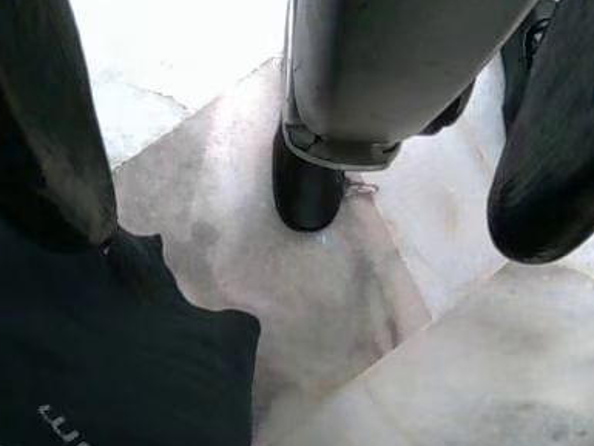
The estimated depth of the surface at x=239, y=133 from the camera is 61.5 centimeters.
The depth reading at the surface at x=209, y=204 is 60.3 centimeters.
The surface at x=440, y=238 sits 61.5 centimeters from the camera.
